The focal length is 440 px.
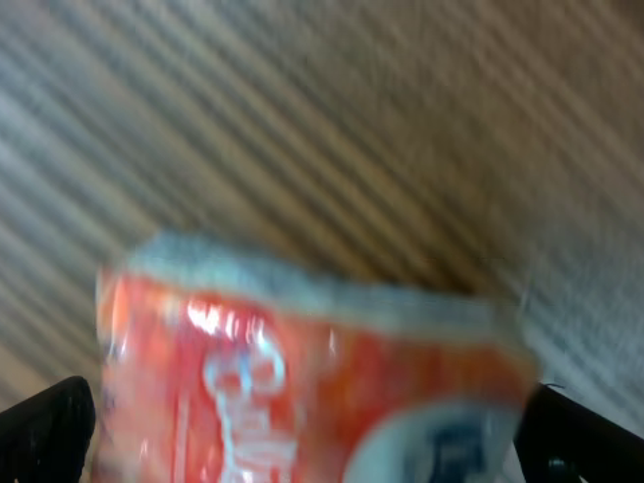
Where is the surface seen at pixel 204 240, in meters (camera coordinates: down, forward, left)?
(0.000, 0.095, 0.026)

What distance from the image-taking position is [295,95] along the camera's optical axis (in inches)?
3.38

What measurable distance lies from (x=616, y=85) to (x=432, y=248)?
0.044m

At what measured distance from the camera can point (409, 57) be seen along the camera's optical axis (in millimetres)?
82

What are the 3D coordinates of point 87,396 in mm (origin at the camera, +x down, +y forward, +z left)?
(34, 92, 51)

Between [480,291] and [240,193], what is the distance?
0.179 feet

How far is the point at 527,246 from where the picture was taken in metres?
0.090

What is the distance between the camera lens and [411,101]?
0.084 m

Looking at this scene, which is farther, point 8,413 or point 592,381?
point 592,381

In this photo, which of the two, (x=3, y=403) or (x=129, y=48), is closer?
(x=129, y=48)

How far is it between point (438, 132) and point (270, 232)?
40mm

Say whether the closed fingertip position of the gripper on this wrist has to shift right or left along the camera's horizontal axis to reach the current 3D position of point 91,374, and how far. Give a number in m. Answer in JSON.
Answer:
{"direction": "left", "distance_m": 0.053}

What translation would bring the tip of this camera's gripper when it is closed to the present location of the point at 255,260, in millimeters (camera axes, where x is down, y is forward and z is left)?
(-30, 0, 10)

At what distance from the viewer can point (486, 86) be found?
8.3cm

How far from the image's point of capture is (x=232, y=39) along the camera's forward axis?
0.084 m

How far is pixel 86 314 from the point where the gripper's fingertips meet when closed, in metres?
0.055

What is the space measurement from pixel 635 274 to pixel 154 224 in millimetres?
101

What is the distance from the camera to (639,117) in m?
0.082

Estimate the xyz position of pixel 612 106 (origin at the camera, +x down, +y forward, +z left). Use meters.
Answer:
(-0.025, 0.082, -0.054)

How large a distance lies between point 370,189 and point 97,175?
0.059 metres

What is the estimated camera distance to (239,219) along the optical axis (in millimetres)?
93

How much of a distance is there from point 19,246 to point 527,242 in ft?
0.371

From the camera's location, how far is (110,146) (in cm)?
9.1
